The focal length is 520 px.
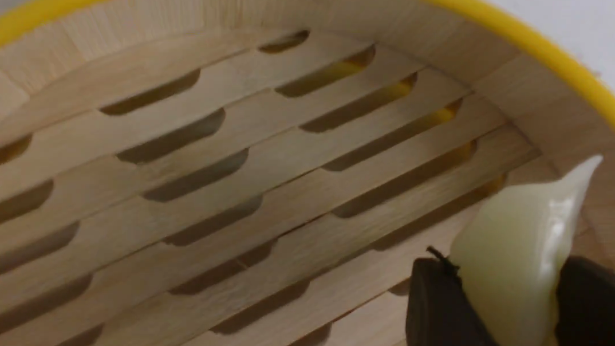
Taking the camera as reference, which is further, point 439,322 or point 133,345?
point 133,345

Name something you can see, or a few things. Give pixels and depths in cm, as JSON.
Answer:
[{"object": "pale green dumpling", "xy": [520, 253], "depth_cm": 10.8}, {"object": "slatted floor", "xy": [249, 184], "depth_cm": 16.3}]

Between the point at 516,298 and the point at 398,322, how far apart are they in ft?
0.195

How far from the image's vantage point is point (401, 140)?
178 millimetres

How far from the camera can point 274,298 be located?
157 millimetres

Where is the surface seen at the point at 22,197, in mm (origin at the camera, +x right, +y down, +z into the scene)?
(-83, 7, 150)

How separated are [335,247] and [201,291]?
4.3 centimetres

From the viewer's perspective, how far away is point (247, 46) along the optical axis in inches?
6.76

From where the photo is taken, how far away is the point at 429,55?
180mm

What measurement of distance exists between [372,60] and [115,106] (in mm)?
87

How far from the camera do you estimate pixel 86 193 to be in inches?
5.99

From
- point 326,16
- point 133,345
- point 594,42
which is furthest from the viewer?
point 594,42

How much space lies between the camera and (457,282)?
10.4cm

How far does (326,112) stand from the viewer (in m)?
0.174

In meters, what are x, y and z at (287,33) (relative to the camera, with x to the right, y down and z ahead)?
(-0.007, -0.047, 0.174)

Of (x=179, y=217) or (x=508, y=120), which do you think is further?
(x=508, y=120)

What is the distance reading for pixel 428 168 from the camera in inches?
6.99
